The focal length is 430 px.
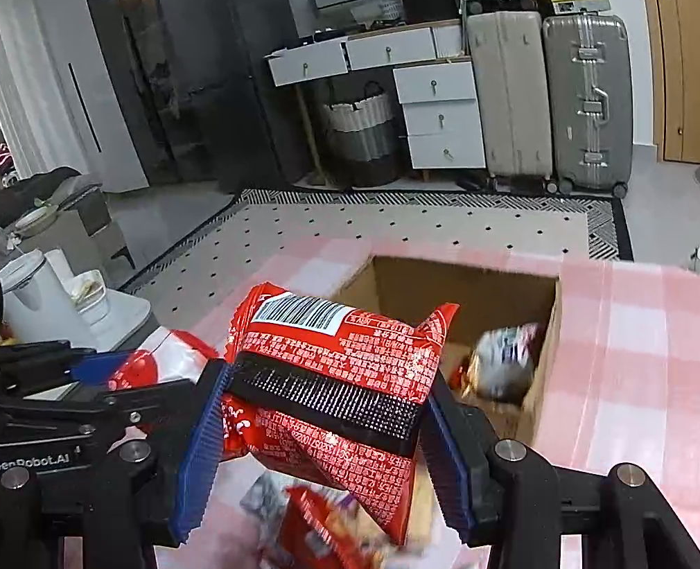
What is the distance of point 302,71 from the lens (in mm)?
2232

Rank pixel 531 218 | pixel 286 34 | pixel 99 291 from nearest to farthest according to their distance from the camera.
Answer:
1. pixel 99 291
2. pixel 531 218
3. pixel 286 34

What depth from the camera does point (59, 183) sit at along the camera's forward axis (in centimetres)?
188.1

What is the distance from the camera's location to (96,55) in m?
2.702

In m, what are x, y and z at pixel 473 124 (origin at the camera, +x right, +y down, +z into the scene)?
(0.660, -0.833, 2.067)

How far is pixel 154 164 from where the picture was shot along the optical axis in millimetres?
3348

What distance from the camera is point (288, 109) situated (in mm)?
2564

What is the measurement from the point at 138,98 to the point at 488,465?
3658mm

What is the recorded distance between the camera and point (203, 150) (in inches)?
117.23

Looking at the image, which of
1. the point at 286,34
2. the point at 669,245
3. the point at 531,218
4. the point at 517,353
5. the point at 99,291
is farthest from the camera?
the point at 286,34

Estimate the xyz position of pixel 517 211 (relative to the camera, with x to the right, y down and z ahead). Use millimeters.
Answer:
(809, -341, 1916)

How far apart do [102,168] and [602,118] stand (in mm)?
4083

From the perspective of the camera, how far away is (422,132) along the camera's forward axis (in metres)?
2.227

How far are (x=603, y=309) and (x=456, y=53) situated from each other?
1.829m

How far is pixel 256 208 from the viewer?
2.638m

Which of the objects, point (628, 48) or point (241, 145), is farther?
point (241, 145)

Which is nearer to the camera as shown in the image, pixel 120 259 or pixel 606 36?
pixel 606 36

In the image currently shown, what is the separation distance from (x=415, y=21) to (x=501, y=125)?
716 millimetres

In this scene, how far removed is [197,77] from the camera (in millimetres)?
2472

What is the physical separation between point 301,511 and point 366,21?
102.90 inches

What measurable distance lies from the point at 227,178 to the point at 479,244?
1970 millimetres

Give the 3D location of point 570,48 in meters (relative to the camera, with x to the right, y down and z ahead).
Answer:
(1.054, -1.076, 1.563)

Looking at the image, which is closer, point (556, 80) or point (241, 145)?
point (556, 80)
